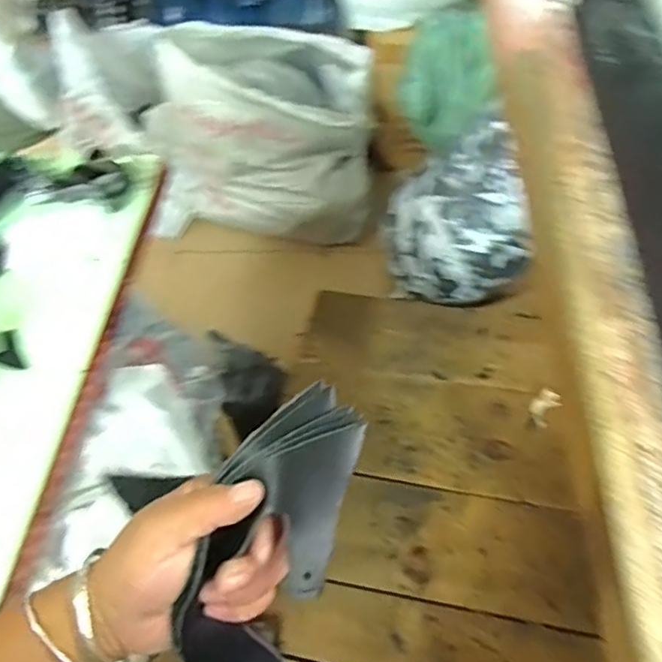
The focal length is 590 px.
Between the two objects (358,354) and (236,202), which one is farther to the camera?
(236,202)

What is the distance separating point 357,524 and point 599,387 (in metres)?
0.955

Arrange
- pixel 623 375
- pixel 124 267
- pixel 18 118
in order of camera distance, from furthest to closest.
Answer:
1. pixel 18 118
2. pixel 124 267
3. pixel 623 375

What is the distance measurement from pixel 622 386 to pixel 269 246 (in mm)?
1548

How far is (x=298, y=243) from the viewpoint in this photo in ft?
6.396

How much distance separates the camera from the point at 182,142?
179.1 cm

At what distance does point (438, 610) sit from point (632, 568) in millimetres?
939

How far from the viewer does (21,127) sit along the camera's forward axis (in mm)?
2410

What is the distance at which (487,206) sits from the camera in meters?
1.470

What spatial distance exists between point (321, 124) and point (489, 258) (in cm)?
60.0

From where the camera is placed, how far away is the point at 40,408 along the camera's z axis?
87.7 cm

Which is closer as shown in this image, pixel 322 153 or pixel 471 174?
pixel 471 174

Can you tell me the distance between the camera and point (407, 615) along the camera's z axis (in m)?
1.250

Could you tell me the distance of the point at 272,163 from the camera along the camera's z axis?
1.714m

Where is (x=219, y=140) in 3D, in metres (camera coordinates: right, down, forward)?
(-0.301, -0.520, 1.614)

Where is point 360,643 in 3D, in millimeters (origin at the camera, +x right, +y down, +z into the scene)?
(63, 629, 1240)

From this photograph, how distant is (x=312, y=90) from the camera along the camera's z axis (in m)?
1.751

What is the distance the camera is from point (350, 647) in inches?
48.79

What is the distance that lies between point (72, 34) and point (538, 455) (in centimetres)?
163.3

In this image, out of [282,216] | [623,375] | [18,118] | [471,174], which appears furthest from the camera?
[18,118]

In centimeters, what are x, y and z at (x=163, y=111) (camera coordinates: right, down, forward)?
(-49.7, -65.7, 177.1)

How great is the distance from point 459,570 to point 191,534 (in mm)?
1144

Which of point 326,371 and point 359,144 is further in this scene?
point 359,144
